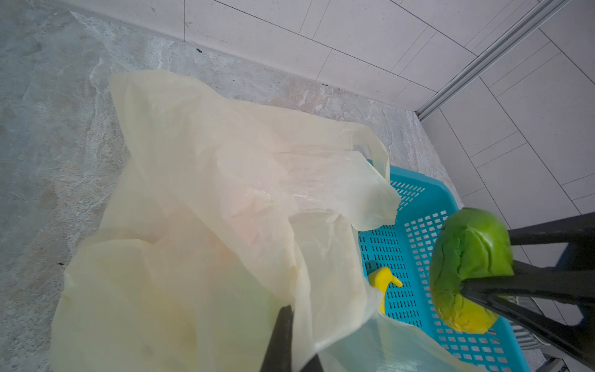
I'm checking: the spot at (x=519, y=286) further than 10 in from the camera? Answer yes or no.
No
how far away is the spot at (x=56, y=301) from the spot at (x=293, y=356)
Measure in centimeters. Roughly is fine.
26 cm
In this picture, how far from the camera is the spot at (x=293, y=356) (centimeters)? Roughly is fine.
6 cm
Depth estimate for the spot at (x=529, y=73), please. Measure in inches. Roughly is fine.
23 in
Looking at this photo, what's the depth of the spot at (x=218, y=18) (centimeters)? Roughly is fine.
41 cm
